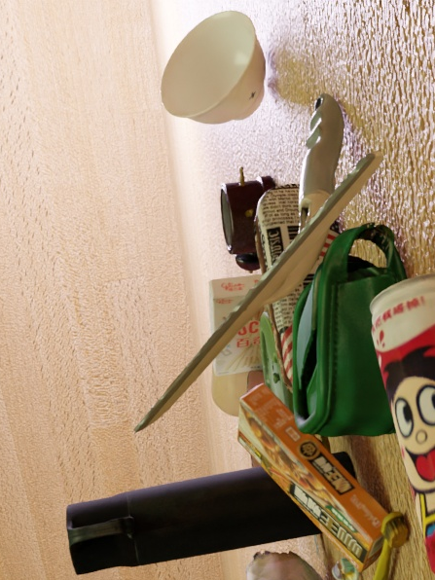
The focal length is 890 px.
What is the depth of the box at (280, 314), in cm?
66.2
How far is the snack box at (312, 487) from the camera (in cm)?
70.2
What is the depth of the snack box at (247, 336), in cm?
97.1
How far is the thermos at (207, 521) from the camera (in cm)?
75.4
